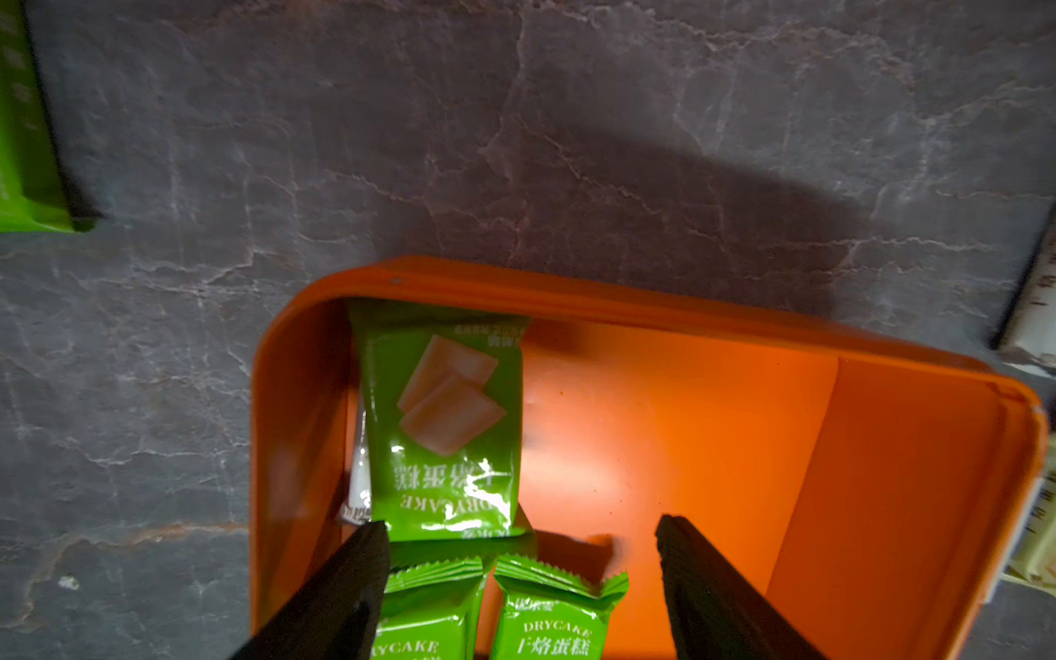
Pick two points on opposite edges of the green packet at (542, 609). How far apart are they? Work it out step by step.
Real span ≈ 4.2 cm
Edge pixels: (503, 607), (610, 613)
Span in the image = √((610 - 503)² + (613 - 607)²) = 107 px
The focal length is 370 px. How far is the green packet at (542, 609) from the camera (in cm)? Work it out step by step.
Distance from the camera = focal length · real span / span in the image = 370 · 4.2 / 107 = 14.5 cm
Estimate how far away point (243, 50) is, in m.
0.11
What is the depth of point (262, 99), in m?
0.11
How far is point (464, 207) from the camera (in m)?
0.12
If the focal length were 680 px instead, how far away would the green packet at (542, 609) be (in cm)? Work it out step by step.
Distance from the camera = focal length · real span / span in the image = 680 · 4.2 / 107 = 26.7 cm
